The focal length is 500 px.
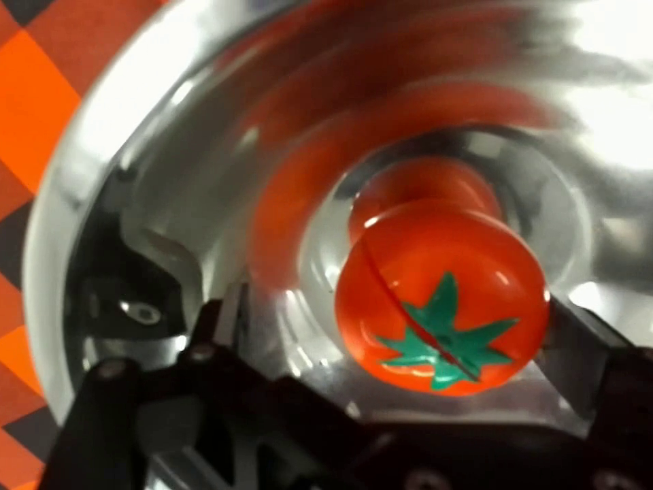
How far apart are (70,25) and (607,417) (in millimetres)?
172

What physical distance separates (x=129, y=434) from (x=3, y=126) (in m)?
0.132

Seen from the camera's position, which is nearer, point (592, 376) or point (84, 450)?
point (84, 450)

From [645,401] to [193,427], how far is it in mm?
92

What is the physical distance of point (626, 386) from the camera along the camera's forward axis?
10.5 centimetres

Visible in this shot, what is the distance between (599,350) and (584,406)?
0.057 feet

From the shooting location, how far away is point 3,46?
0.503 feet

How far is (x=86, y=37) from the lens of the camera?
151 millimetres

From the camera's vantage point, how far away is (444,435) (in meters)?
0.095

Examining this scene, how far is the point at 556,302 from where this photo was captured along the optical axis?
147 mm

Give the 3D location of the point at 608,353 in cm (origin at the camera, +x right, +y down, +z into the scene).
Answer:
(7.0, 2.7, 13.0)

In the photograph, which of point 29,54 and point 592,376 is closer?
point 592,376

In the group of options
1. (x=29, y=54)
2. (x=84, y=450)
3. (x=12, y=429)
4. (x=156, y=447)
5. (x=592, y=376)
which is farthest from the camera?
(x=12, y=429)

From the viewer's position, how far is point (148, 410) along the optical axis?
0.339 ft

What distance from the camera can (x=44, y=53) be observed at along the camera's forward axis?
6.04 inches

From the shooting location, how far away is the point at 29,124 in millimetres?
165

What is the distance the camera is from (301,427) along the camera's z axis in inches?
3.38

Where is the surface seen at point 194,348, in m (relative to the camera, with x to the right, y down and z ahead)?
(-0.031, 0.024, 0.114)

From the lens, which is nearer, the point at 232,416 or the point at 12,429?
the point at 232,416

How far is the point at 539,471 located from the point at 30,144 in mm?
178

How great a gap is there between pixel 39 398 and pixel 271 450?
0.196 m

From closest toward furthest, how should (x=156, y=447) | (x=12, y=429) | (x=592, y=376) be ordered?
(x=156, y=447) < (x=592, y=376) < (x=12, y=429)

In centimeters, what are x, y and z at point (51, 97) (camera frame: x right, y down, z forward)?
(-9.2, -4.9, 16.0)
